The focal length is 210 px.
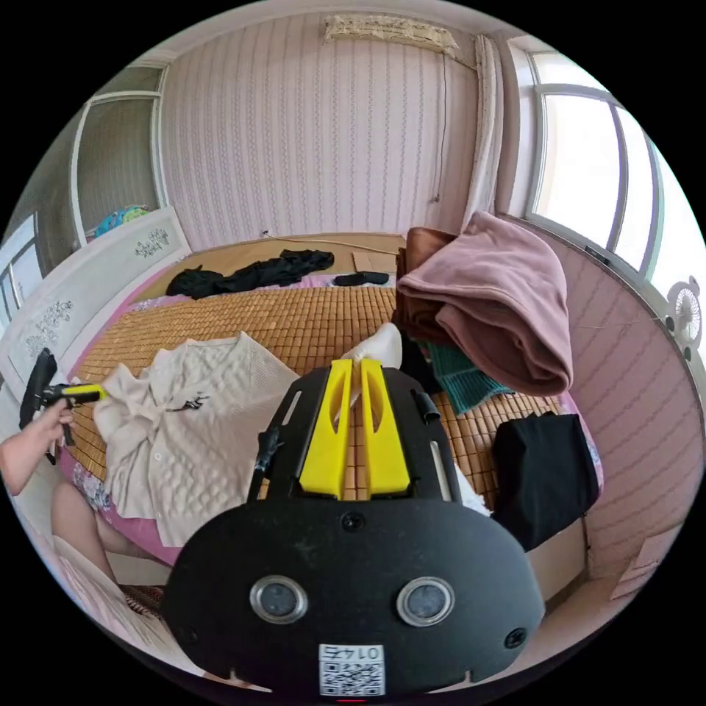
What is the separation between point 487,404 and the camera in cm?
49.4

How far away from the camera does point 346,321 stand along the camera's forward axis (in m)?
0.733

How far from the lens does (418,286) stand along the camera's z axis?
299mm

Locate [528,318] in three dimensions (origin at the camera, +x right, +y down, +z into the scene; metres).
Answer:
(0.229, -0.054, 0.210)

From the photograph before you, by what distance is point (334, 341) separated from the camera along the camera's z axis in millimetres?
655

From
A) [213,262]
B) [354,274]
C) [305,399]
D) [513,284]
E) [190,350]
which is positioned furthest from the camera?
[213,262]

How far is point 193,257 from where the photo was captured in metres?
1.440

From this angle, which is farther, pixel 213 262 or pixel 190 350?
pixel 213 262

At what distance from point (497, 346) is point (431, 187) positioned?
1.987m

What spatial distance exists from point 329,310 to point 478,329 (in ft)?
1.951

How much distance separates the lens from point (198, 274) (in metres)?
1.003

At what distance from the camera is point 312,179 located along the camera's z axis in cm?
134.9

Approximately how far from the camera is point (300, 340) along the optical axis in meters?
0.657

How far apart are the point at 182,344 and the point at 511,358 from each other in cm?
97.2

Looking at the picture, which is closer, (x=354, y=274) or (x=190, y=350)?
(x=190, y=350)

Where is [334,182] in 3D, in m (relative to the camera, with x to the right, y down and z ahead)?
(-0.162, -1.526, 1.382)

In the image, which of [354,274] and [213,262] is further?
[213,262]

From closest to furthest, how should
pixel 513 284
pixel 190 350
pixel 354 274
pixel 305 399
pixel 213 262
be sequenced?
pixel 305 399 < pixel 513 284 < pixel 190 350 < pixel 354 274 < pixel 213 262

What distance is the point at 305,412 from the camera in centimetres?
8.3

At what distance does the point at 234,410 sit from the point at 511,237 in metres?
0.782

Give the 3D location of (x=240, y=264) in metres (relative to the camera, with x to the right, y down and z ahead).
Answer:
(-0.760, -0.639, 1.175)

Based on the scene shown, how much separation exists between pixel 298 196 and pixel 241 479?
2024 millimetres

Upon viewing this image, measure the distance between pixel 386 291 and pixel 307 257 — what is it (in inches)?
20.68
